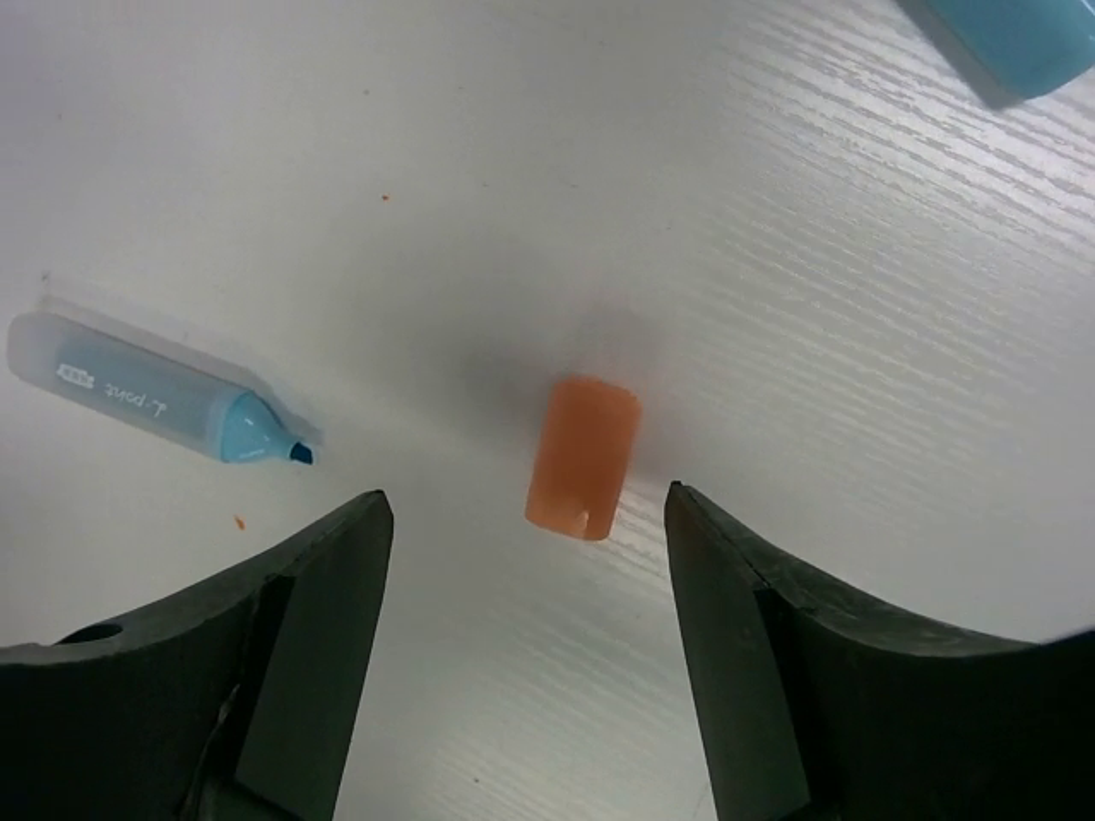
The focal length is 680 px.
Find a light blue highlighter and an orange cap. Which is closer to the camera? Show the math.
Light blue highlighter: pixel (1035, 43), depth ≈ 13.3 cm
Orange cap: pixel (591, 426), depth ≈ 18.4 cm
Compare the depths: 13.3 < 18.4
Closer to the camera: light blue highlighter
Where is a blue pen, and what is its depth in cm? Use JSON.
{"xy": [86, 366], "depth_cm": 21.1}
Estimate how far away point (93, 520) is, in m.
0.23
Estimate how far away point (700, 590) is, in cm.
11.5
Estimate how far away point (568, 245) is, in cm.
17.7
